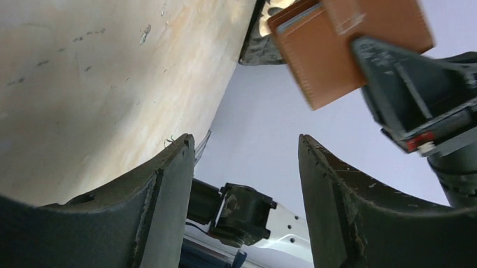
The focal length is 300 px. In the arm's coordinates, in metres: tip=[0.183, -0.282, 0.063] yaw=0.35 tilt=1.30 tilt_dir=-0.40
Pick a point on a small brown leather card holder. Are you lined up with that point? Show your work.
Small brown leather card holder: at (361, 3)
Spot straight below the gripper: (142, 100)
Gap right in the image ≈ 0.108 m
Gap up in the image ≈ -0.061 m (as if seen from straight overhead; perspective puts the point's pixel above the landing spot)
Image right, in the arm's axes = (cos(yaw), sin(yaw)) = (cos(0.35), sin(0.35)) = (0.939, 0.343)
Image up, in the arm's axes = (-sin(yaw), cos(yaw)) = (-0.343, 0.939)
Move = gap right × image right + gap up × image up = 0.108 × (0.939, 0.343) + (-0.061) × (-0.343, 0.939) = (0.122, -0.020) m
Target = tip + move = (0.183, -0.282) + (0.122, -0.020) = (0.305, -0.302) m
Distance to move = √(0.122² + (-0.020)²) = 0.124 m
Lined up (within 0.02 m)? 0.124 ≥ 0.02, so no
